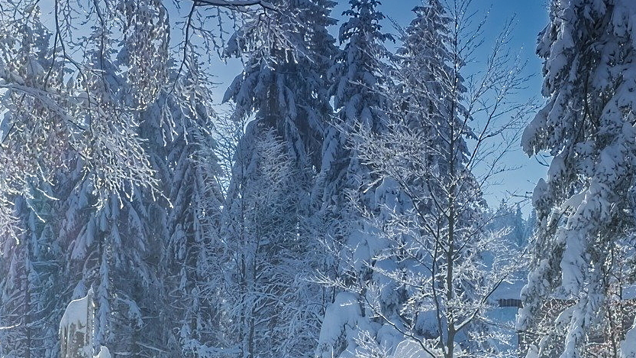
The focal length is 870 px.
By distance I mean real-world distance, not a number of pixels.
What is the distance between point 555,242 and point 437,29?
8.77 metres

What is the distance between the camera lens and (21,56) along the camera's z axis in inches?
429

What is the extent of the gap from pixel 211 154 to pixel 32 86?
1792 cm

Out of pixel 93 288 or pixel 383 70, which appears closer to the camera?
pixel 383 70

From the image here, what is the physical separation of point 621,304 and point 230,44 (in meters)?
11.1

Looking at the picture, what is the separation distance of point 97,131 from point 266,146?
15.2m

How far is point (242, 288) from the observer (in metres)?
25.9

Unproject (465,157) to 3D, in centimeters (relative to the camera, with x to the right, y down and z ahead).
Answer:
(277, -39, 1630)

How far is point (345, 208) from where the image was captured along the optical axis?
24.7 meters

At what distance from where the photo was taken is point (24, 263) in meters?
28.4

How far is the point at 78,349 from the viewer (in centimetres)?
1372

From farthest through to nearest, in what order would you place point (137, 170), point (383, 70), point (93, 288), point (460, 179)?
point (93, 288)
point (383, 70)
point (460, 179)
point (137, 170)

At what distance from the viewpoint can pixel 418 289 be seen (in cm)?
1664

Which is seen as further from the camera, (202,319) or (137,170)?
(202,319)

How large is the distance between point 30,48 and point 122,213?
16730 millimetres

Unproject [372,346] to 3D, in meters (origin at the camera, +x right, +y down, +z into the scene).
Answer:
(1.15, 3.52, 18.18)

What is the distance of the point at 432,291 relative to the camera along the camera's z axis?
15.6 metres

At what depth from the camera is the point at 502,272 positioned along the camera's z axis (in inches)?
629

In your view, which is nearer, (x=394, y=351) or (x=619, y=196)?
(x=619, y=196)

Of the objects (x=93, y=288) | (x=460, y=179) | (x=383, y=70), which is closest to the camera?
(x=460, y=179)

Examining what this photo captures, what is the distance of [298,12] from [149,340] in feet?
61.3

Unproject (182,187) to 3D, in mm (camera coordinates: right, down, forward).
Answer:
(-4132, 292, 27609)

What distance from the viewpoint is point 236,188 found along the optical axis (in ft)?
85.8
